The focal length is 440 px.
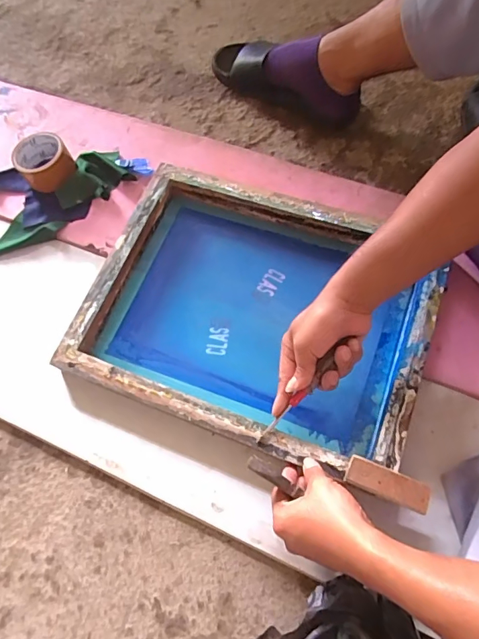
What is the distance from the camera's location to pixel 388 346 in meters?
0.591

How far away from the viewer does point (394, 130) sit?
747mm

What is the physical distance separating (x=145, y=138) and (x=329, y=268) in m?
0.397

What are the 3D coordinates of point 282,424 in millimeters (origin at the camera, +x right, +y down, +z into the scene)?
(55, 134, 563)

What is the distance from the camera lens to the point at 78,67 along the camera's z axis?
875 mm

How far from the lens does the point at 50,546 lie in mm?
545

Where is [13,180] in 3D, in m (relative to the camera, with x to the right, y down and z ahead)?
(-0.380, -0.234, 0.745)

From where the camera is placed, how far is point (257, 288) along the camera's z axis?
64.5cm

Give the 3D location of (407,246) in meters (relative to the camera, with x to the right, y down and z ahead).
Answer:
(0.172, -0.075, 0.454)

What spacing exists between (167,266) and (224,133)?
28.3 cm

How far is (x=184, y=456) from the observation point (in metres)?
0.559

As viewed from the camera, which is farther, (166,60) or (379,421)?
(166,60)

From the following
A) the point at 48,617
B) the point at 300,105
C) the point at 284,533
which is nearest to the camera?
the point at 284,533

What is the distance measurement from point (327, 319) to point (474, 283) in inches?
9.91

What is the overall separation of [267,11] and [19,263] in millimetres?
691

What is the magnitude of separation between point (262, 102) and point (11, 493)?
0.718 metres

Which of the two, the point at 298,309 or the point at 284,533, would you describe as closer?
the point at 284,533

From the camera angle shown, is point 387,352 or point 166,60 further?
point 166,60

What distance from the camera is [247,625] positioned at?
0.498 metres

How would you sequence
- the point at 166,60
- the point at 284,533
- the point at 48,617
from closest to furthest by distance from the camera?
the point at 284,533, the point at 48,617, the point at 166,60

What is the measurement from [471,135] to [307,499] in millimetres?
387

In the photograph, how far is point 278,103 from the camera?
76.1cm

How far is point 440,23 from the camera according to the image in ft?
1.745
